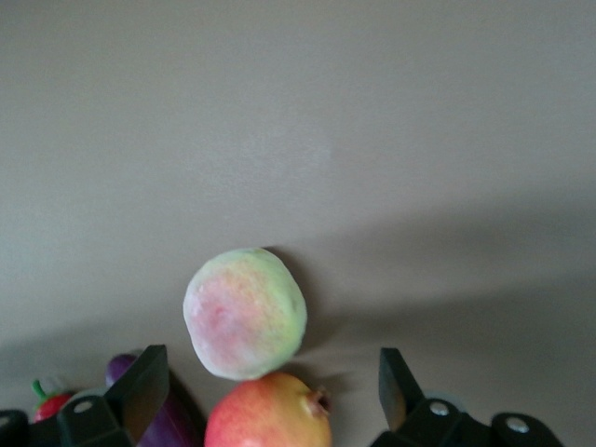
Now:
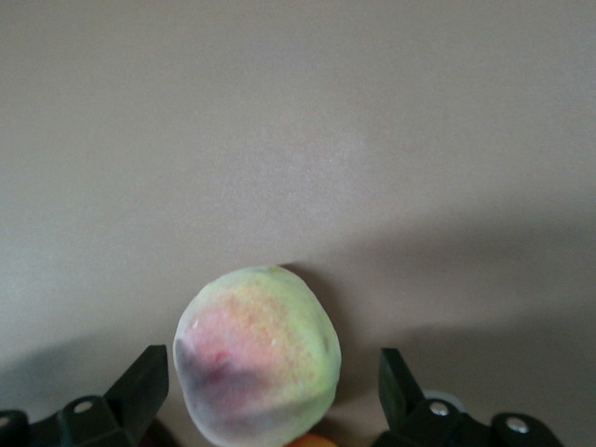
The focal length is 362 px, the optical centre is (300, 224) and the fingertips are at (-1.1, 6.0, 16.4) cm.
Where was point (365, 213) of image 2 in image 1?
[331, 210]
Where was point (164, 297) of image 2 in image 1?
[173, 269]
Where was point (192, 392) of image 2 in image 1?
[198, 336]
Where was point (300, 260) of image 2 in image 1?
[279, 244]
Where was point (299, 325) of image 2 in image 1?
[275, 291]
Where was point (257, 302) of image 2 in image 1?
[245, 274]
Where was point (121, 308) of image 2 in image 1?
[137, 278]
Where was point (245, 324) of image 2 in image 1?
[236, 289]
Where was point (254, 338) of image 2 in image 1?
[243, 298]
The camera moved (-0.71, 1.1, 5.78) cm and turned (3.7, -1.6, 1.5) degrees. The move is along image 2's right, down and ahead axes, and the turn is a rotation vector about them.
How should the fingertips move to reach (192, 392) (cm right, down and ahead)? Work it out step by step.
In image 1: (198, 336)
Lens distortion: small
With the camera's turn undone = (198, 336) rotated by (-3.7, 1.6, -1.5) degrees = (210, 364)
Shift in y = 364 − 392 = -28 px
Pixels from centre = 364 − 224 = 140 px
Depth = (focal length × move down − pixels from centre × move ahead) ÷ shift = (362 × 1.1 − 140 × 5.78) ÷ (-28) = (398.2 − 809.2) ÷ (-28) = -411 ÷ (-28) = 14.7 cm
Right of the camera = (x − centre x) × depth ÷ focal length = (192 − 300) × 14.7 ÷ 362 = -4.4 cm
Down from the camera = (y − centre y) × depth ÷ focal length = (392 − 224) × 14.7 ÷ 362 = 6.8 cm
Offset = (right, down, depth) − fingertips = (-4.4, 6.8, 14.7) − (-1.1, 6.0, 16.4) = (-3.3, 0.8, -1.7) cm
Between the fingers? maybe
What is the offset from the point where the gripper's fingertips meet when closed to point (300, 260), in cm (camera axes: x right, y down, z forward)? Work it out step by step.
In image 1: (279, 244)
Lens distortion: small
With the camera's turn undone = (279, 244) rotated by (-3.7, 1.6, -1.5) degrees = (290, 268)
Shift in x = 290 − 300 = -10 px
Pixels from centre = 290 − 300 = -10 px
Depth = (focal length × move right − pixels from centre × move ahead) ÷ shift = (362 × (-0.71) − (-10) × 5.78) ÷ (-10) = (-257.02 − (-57.8)) ÷ (-10) = -199.22 ÷ (-10) = 19.9 cm
Right of the camera = (x − centre x) × depth ÷ focal length = (300 − 300) × 19.9 ÷ 362 = 0.0 cm
Down from the camera = (y − centre y) × depth ÷ focal length = (260 − 224) × 19.9 ÷ 362 = 2.0 cm
Offset = (right, down, depth) − fingertips = (0.0, 2.0, 19.9) − (-1.1, 6.0, 16.4) = (1.1, -4.0, 3.5) cm
Between the fingers? no
